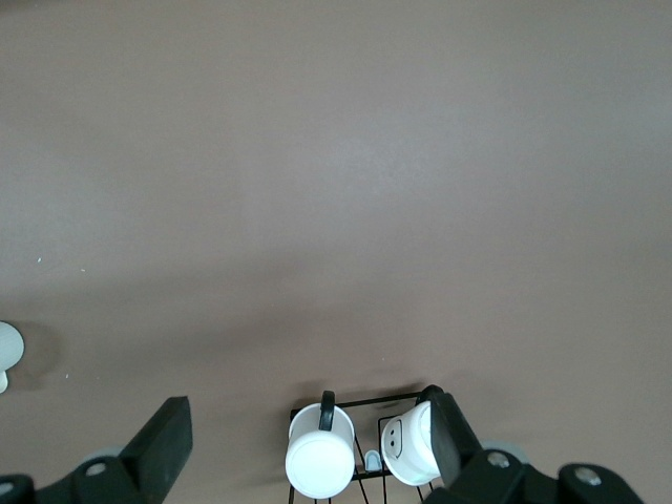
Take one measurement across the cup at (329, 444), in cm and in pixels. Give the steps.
True size ≈ 8.1 cm
Opposite edges: (289, 444), (352, 444)
Apparent size = 352 - 289 = 63 px
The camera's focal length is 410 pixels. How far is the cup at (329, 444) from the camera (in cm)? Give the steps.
Depth = focal length * true size / apparent size = 410 * 8.1 / 63 = 52.7 cm
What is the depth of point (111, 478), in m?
0.10
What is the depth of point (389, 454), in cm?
56.4
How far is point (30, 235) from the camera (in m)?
0.60
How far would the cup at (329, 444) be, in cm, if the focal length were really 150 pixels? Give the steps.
Depth = focal length * true size / apparent size = 150 * 8.1 / 63 = 19.3 cm
